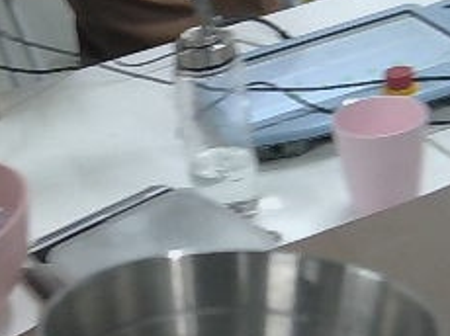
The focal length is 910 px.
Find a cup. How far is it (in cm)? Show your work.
Position in the image: (376, 131)
Edges: (339, 156), (421, 156)
Span in pixels = 421 - 339 = 82 px
Actual span: about 6.4 cm
Distance = focal length * actual span / span in pixels = 910 * 6.4 / 82 = 71.0 cm
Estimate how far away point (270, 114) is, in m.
0.901
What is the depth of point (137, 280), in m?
0.251
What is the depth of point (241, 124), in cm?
76.6
